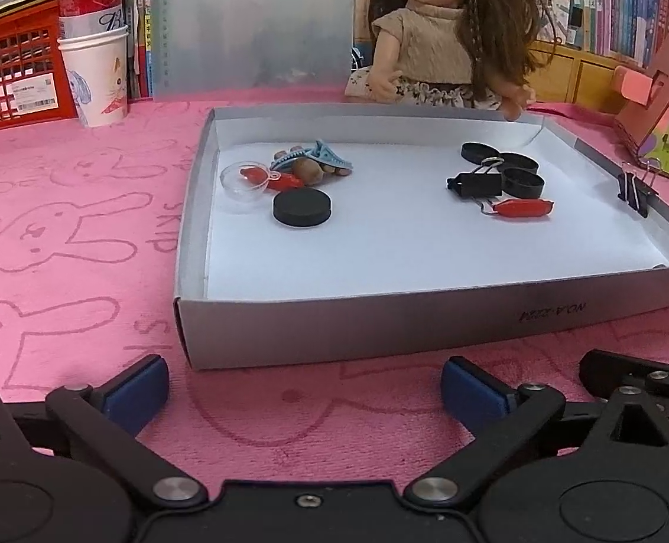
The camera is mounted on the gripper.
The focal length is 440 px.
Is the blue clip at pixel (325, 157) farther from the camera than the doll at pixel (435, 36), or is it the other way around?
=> the doll
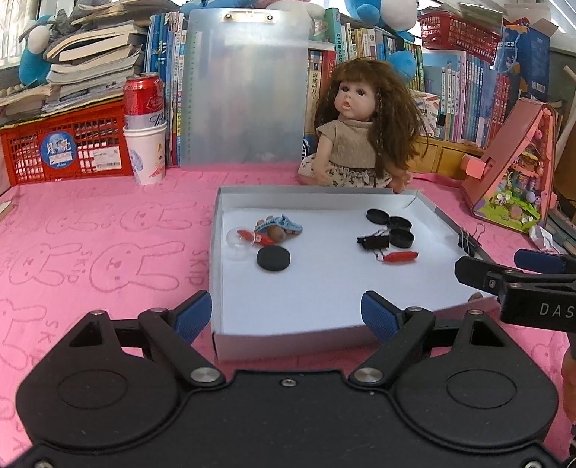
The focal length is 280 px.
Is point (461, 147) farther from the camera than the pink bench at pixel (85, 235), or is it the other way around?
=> point (461, 147)
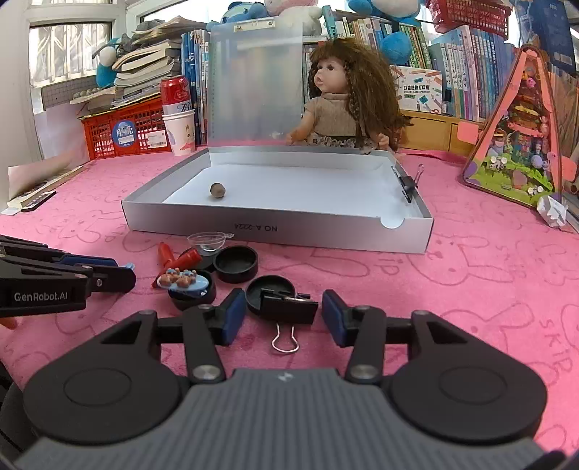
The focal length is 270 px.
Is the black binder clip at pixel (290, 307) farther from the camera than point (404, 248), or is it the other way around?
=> point (404, 248)
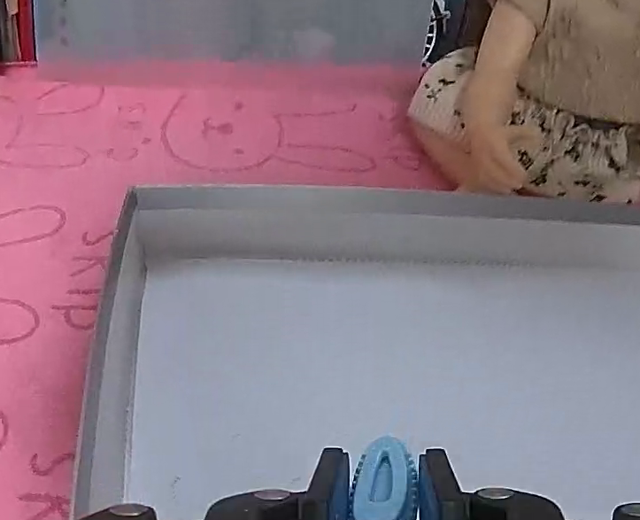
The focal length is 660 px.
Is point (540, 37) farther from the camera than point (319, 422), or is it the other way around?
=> point (540, 37)
